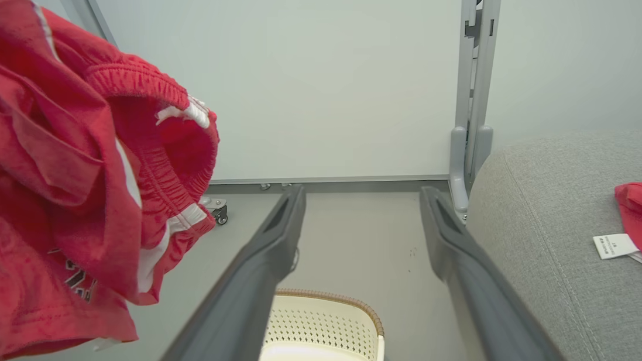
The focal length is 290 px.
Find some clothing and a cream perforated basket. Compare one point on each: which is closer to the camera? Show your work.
Clothing: pixel (98, 138), depth ≈ 14.0 cm
Cream perforated basket: pixel (324, 343), depth ≈ 55.3 cm
Comparison: 14.0 < 55.3
Closer to the camera: clothing
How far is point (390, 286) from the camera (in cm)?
67.0
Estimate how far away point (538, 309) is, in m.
0.29
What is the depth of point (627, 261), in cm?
26.3
